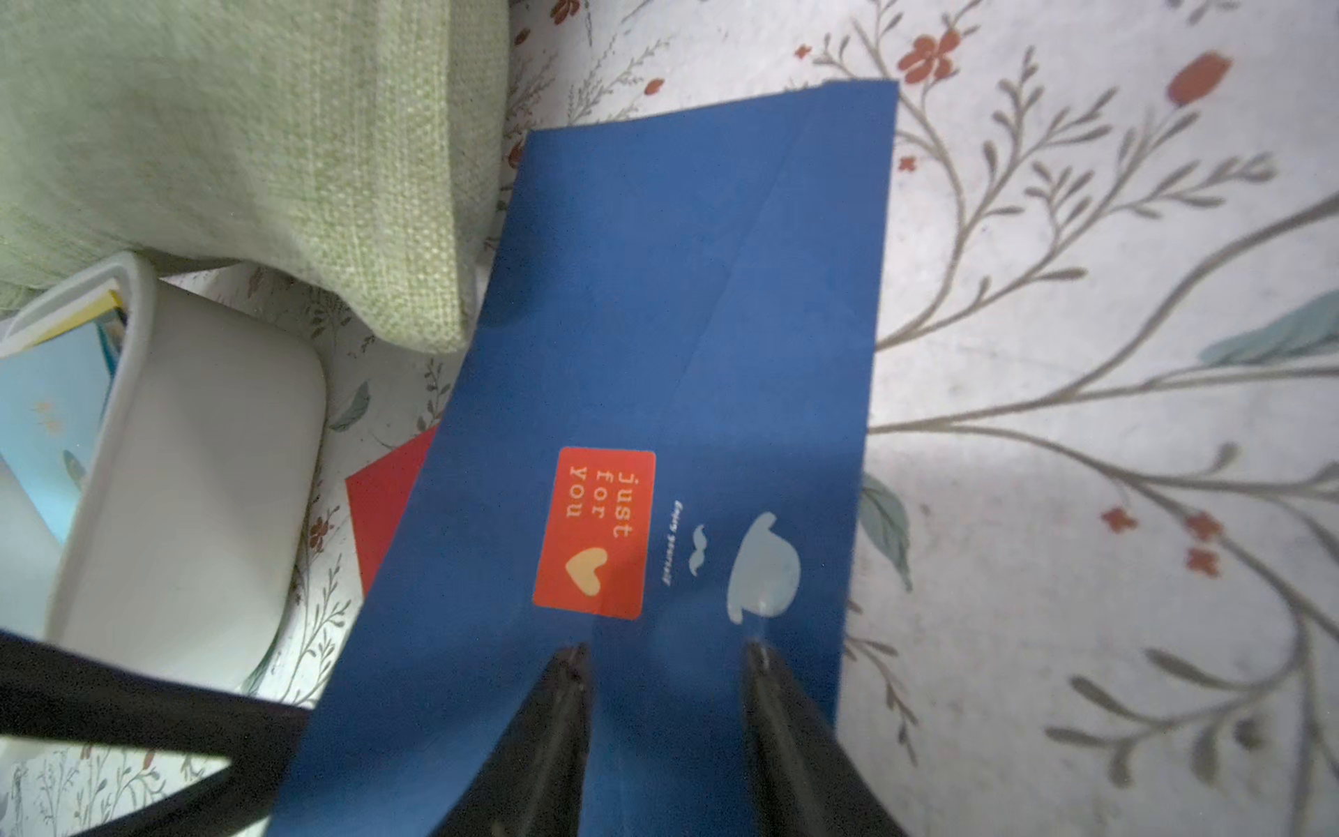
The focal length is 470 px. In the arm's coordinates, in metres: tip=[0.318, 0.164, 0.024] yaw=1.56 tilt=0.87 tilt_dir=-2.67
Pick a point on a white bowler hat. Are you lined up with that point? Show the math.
White bowler hat: at (764, 570)
Going straight down, the gripper lands at: (693, 665)
Offset right in the image: about 0.018 m
Offset up in the image: about 0.020 m
Image right, in the arm's axes = (cos(yaw), sin(yaw)) = (cos(1.56), sin(1.56)) = (0.011, 1.000)
Image up, in the arm's axes = (-sin(yaw), cos(yaw)) = (-1.000, 0.011)
Move = offset right * image right + offset up * image up = 0.018 * (0.011, 1.000) + 0.020 * (-1.000, 0.011) = (-0.020, 0.018) m
Target = tip + move = (0.318, 0.164) + (-0.020, 0.018) = (0.298, 0.182) m
Distance to move = sqrt((-0.020)^2 + 0.018^2) = 0.027 m
Lined up (within 0.02 m)? 0.027 >= 0.02, so no
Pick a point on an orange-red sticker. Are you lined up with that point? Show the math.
Orange-red sticker: at (595, 534)
Going straight down, the gripper lands at: (693, 665)
Offset right in the image: about -0.027 m
Offset up in the image: about 0.028 m
Image right, in the arm's axes = (cos(yaw), sin(yaw)) = (cos(1.56), sin(1.56)) = (0.011, 1.000)
Image up, in the arm's axes = (-sin(yaw), cos(yaw)) = (-1.000, 0.011)
Move = offset right * image right + offset up * image up = -0.027 * (0.011, 1.000) + 0.028 * (-1.000, 0.011) = (-0.028, -0.027) m
Target = tip + move = (0.318, 0.164) + (-0.028, -0.027) = (0.290, 0.137) m
Distance to move = sqrt((-0.028)^2 + (-0.027)^2) = 0.039 m
Lined up (within 0.02 m)? 0.039 >= 0.02, so no
